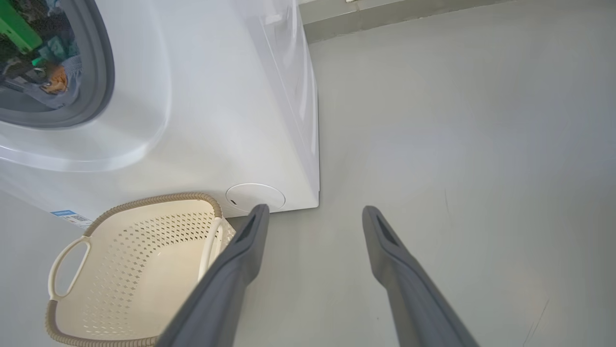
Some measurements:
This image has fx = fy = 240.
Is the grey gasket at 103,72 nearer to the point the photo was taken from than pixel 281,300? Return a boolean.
True
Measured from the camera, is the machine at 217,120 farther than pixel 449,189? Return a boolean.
False
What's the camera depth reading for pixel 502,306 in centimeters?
30.2
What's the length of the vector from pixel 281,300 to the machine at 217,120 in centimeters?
29.7
